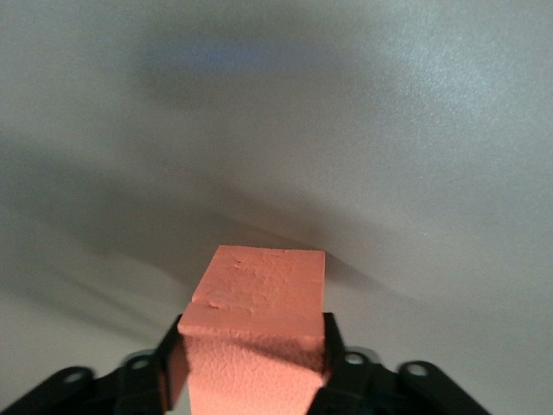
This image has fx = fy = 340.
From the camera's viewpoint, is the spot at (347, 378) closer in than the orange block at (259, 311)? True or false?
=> true
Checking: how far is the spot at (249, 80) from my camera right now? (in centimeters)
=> 14.5 centimeters
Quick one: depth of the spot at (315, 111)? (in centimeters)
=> 14.6 centimeters
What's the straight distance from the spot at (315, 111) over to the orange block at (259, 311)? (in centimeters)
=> 8.8 centimeters
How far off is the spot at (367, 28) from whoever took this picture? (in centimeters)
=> 13.1 centimeters
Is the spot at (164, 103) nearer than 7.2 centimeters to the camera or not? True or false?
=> false
